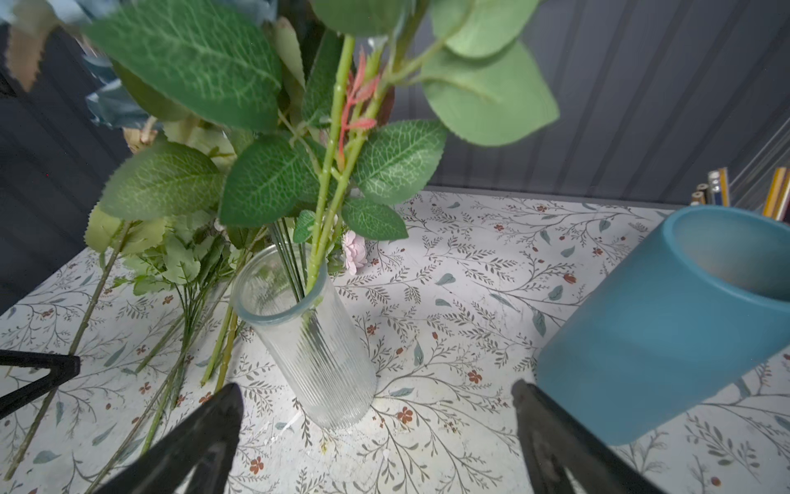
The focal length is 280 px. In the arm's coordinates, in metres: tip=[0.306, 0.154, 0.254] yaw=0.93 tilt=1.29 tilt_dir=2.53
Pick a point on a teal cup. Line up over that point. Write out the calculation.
Teal cup: pixel (667, 333)
Spot straight below the gripper: below the picture
Error right in the picture ≈ 0.164 m
Error up in the picture ≈ 0.053 m
Picture right, in the arm's axes = (cos(yaw), sin(yaw)) = (cos(0.93), sin(0.93)) = (0.598, 0.802)
Picture up, in the arm's axes = (-sin(yaw), cos(yaw)) = (-0.802, 0.598)
Move = error right · picture right + error up · picture up = 0.164 · (0.598, 0.802) + 0.053 · (-0.802, 0.598) = (0.056, 0.163) m
New position = tip + move = (0.306, 0.154) + (0.056, 0.163) = (0.362, 0.317) m
Length of the move = √(0.056² + 0.163²) = 0.172 m
Already lined up (within 0.02 m)? 0.172 ≥ 0.02, so no
